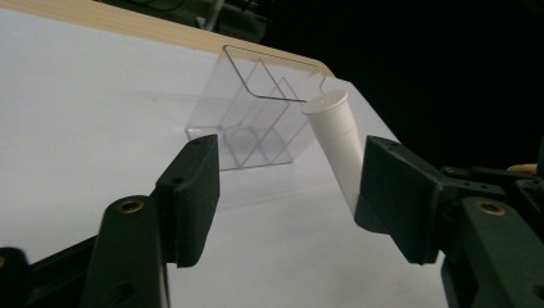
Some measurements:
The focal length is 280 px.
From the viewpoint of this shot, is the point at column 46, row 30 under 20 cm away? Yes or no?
No
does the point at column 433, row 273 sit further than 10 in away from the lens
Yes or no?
Yes
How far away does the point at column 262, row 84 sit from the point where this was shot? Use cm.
Approximately 27.9 cm
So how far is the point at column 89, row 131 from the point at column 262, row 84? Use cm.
Approximately 15.9 cm
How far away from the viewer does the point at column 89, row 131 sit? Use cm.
Approximately 23.0 cm
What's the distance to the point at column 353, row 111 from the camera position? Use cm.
Approximately 55.1 cm
